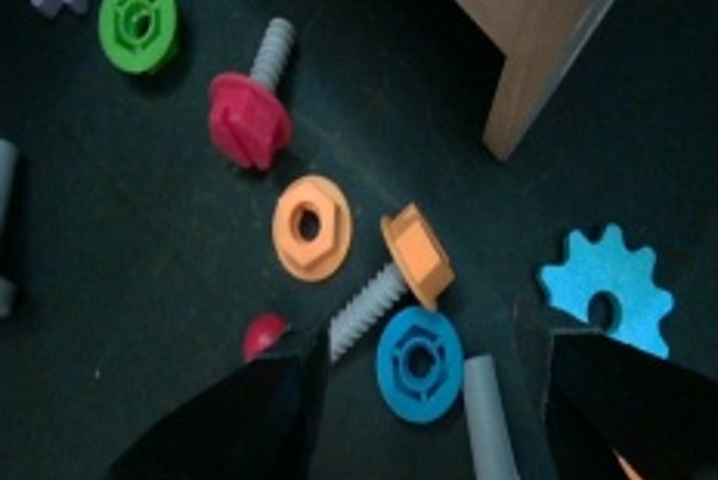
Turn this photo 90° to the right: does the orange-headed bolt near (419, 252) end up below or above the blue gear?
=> above
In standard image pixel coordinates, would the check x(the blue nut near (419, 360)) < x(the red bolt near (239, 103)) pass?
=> no
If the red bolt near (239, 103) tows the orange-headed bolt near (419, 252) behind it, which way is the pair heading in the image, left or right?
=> left
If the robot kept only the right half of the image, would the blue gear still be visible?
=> yes
